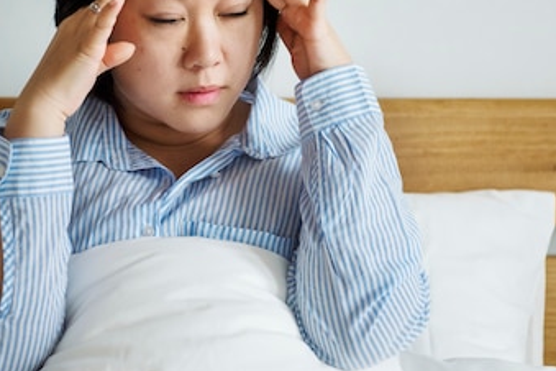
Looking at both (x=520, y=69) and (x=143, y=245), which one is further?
(x=520, y=69)

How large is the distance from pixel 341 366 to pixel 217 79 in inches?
13.2

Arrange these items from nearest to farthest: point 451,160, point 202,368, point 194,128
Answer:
point 202,368 → point 194,128 → point 451,160

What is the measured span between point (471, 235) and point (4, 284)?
0.69 metres

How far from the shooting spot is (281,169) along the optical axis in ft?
3.79

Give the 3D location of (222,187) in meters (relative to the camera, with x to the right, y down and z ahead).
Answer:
(-0.07, 0.00, 1.14)

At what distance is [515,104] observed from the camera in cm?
152

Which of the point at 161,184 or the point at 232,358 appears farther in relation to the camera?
the point at 161,184

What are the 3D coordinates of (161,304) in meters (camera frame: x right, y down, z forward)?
(-0.12, 0.12, 0.97)

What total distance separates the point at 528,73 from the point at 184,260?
32.0 inches

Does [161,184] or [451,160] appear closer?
[161,184]

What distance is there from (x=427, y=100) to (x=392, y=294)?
1.77ft

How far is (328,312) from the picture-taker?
3.44 ft

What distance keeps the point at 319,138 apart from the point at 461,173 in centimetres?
52

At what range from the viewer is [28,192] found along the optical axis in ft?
3.24

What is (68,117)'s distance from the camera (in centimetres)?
107

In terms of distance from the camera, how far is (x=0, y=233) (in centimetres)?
100

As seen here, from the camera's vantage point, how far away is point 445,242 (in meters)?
1.38

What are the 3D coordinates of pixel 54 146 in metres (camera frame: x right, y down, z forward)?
(-0.23, -0.04, 1.01)

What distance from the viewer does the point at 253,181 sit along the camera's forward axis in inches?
45.0

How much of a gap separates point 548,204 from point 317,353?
0.55 m

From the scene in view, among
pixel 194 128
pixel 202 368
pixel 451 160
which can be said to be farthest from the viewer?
pixel 451 160

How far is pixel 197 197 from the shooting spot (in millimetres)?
1129
